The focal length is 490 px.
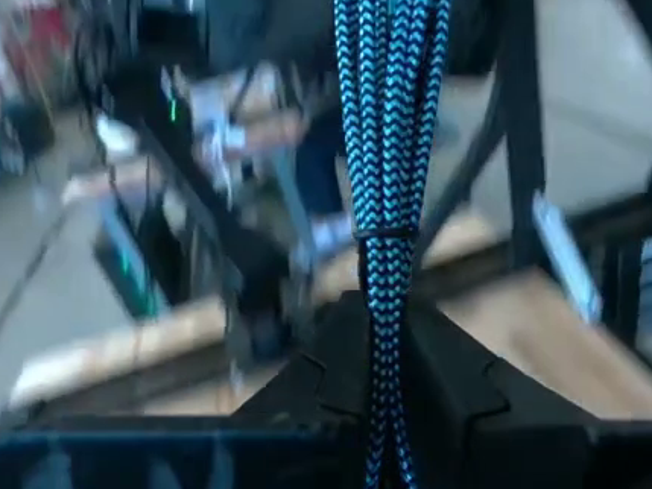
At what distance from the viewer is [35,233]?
4058mm

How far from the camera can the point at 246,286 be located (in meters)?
0.575

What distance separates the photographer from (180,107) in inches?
22.59

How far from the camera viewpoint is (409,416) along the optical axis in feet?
0.280

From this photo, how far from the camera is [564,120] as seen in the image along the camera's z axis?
3060mm

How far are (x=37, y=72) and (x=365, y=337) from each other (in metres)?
5.286

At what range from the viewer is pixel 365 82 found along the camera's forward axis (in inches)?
3.62

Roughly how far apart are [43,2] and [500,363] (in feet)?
17.036

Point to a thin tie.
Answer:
(376,236)

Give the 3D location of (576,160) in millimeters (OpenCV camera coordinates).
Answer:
(1364, -458, 2610)

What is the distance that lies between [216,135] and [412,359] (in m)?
1.766

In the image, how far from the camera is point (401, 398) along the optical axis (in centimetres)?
8.9

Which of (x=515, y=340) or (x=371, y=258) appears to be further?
(x=515, y=340)

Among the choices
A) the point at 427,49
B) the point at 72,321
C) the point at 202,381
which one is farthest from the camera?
the point at 72,321

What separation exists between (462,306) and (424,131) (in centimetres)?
58.7

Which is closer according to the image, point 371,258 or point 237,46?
point 371,258

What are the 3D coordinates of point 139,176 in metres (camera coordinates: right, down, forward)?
(-0.608, -0.221, 1.624)

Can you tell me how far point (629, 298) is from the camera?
27.47 inches
